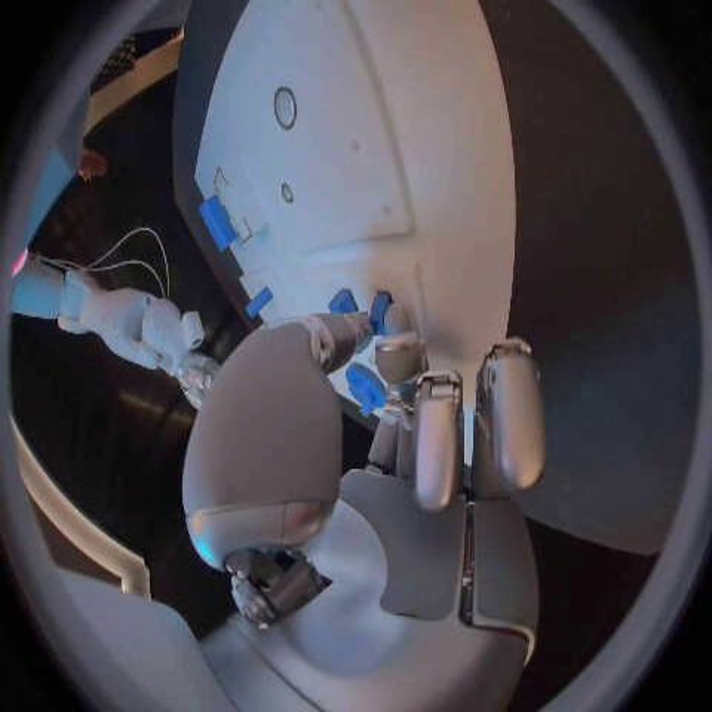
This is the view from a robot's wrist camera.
Input: Of pixel [233, 235] and pixel [481, 193], which has the smaller depth?
(a) pixel [481, 193]
(b) pixel [233, 235]
Output: a
Input: In terms of depth, which comes first from the camera: pixel [435, 149] or pixel [187, 318]?
(a) pixel [187, 318]
(b) pixel [435, 149]
Output: b
Input: Pick the farther one: pixel [341, 304] or pixel [365, 370].
(a) pixel [365, 370]
(b) pixel [341, 304]
Output: a
Input: Judging from the image, how far is pixel [475, 152] from pixel [435, 149]? A rough figure will do.
Output: 2 cm
Input: depth of pixel [475, 152]
(a) 6 cm
(b) 10 cm
(c) 18 cm
Output: a
Input: How far is pixel [341, 304] from pixel [365, 370]?
(a) 9 cm
(b) 19 cm
(c) 39 cm
(d) 80 cm
Output: a
